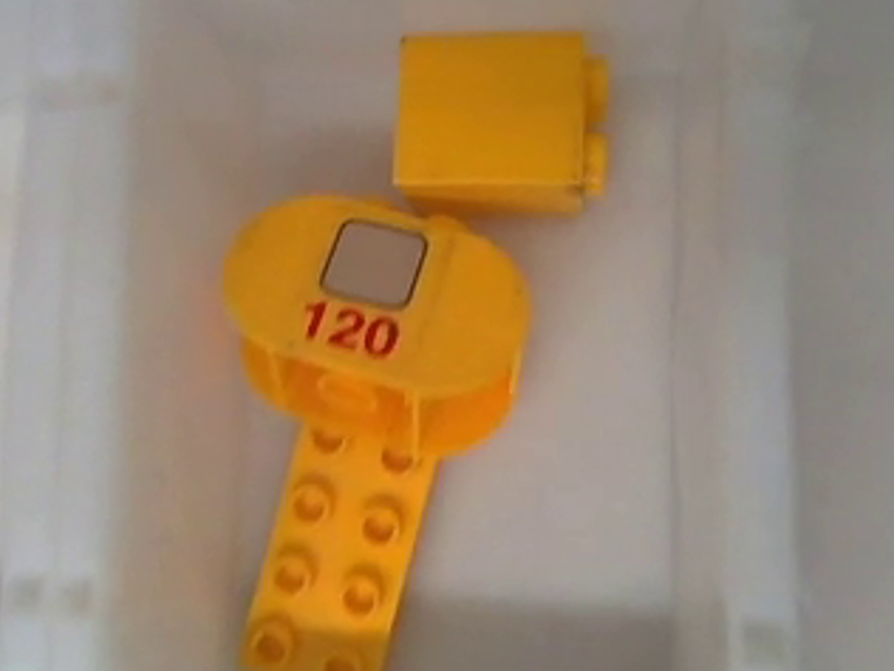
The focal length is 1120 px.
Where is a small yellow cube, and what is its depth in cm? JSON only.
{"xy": [496, 120], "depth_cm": 22.5}
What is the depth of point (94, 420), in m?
0.194
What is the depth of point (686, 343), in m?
0.232
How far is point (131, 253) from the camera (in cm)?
20.0
